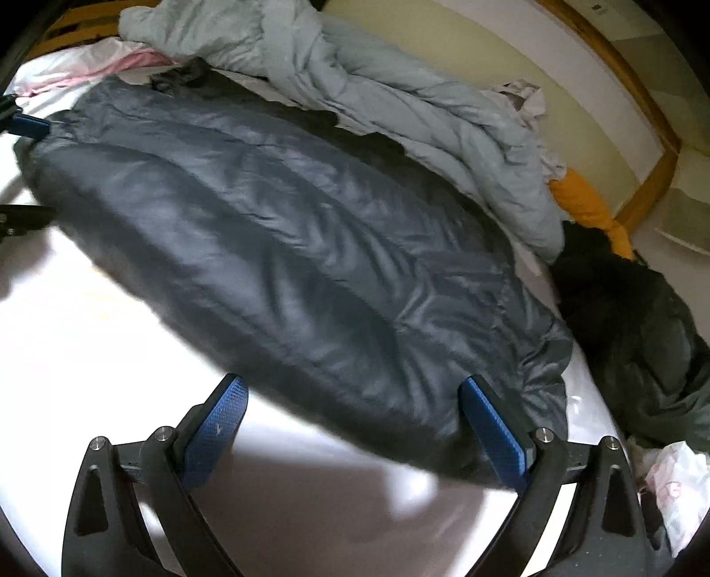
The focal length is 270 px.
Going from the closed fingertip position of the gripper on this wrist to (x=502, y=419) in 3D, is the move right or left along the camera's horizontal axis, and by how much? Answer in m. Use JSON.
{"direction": "right", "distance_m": 0.048}

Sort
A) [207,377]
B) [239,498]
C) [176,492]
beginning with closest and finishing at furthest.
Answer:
[176,492] < [239,498] < [207,377]

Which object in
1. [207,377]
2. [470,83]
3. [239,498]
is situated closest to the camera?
[239,498]

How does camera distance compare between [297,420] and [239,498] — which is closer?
[239,498]

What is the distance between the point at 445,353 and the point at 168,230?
4.83 inches

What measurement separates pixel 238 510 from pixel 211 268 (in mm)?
88

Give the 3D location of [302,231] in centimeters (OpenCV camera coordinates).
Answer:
(-2.1, -2.8, 10.9)

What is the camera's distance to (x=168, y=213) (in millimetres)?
78

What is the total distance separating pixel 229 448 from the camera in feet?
0.28

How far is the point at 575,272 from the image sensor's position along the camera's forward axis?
0.40 m

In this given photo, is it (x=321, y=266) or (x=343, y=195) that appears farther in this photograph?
(x=343, y=195)

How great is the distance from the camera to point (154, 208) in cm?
7.6

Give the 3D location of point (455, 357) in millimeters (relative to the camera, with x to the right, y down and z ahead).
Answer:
(46, 27, 116)

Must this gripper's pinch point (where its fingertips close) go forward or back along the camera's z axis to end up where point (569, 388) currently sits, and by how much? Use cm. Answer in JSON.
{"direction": "forward", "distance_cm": 10.8}

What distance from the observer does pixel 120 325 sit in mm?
88

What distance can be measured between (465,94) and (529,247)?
404mm

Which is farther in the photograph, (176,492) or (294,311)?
(294,311)

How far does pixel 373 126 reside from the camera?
0.49 m

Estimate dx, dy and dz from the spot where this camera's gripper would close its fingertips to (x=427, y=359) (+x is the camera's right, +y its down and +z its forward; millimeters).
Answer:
(29, -11, -19)

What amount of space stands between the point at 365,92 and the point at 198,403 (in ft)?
2.05

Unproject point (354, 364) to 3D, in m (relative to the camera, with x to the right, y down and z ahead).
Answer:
(0.000, 0.022, 0.093)

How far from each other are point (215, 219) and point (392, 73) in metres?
0.64

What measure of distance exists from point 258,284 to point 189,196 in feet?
0.15

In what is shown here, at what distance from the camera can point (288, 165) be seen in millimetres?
132

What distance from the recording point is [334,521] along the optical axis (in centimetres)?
8.2

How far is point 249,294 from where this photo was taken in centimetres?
8.4

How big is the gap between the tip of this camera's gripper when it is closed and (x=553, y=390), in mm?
131
